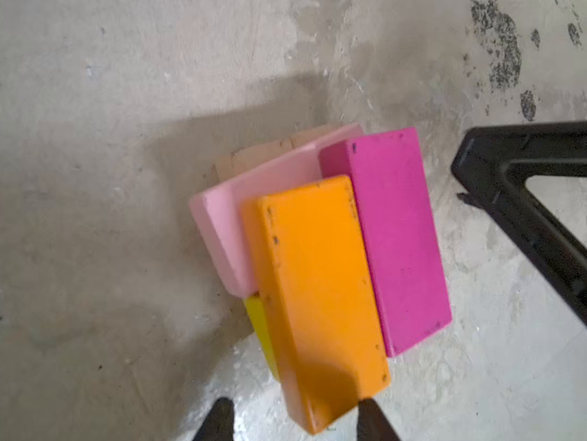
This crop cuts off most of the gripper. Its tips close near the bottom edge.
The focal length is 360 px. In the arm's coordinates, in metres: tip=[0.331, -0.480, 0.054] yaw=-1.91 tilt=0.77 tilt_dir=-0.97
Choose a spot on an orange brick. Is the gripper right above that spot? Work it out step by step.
Orange brick: pixel (318, 289)
Where the gripper would land: (292, 425)
Offset right in the picture ~ 0.003 m
Offset up in the picture ~ 0.033 m
Picture right, in the arm's axes = (cos(yaw), sin(yaw)) = (cos(-1.91), sin(-1.91)) = (-0.333, -0.943)
Picture up, in the arm's axes = (-sin(yaw), cos(yaw)) = (0.943, -0.333)
Move = offset right * picture right + offset up * picture up = 0.003 * (-0.333, -0.943) + 0.033 * (0.943, -0.333) = (0.030, -0.014) m
Goal = tip + move = (0.331, -0.480) + (0.030, -0.014) = (0.361, -0.494) m
Length of the move = sqrt(0.030**2 + (-0.014)**2) = 0.033 m
Lined up (within 0.02 m)? 0.033 >= 0.02, so no
